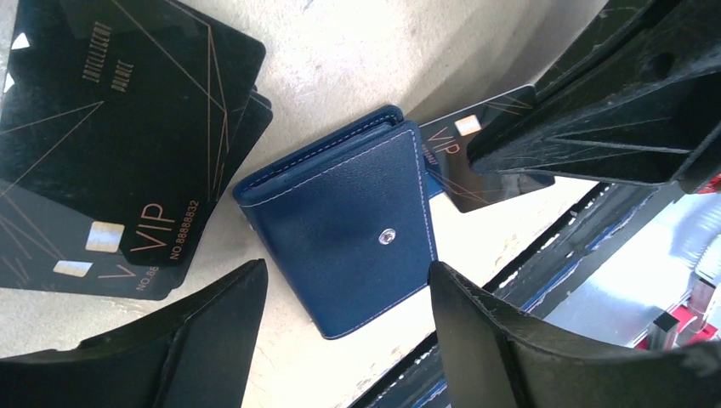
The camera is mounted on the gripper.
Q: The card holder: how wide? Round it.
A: 3 inches
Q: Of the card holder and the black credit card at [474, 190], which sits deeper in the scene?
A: The black credit card
